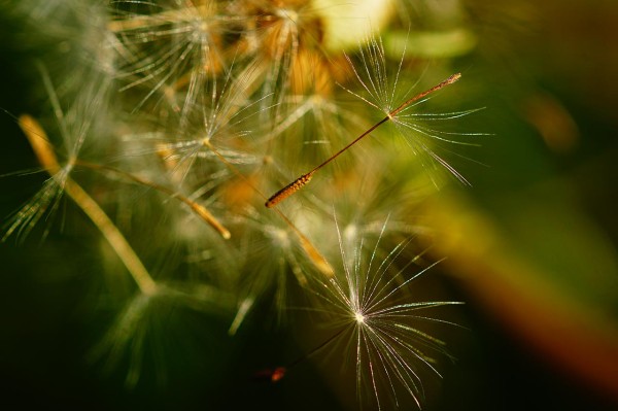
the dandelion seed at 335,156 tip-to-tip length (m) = 0.014
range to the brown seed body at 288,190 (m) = 0.045
